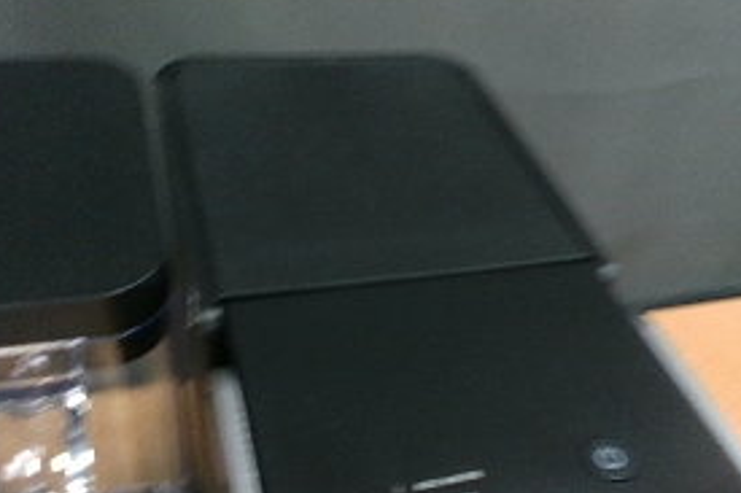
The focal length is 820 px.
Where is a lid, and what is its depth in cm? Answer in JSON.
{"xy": [346, 171], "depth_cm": 25.8}
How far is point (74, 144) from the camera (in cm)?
24.6
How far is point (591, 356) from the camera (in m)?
0.213
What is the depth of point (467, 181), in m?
0.264
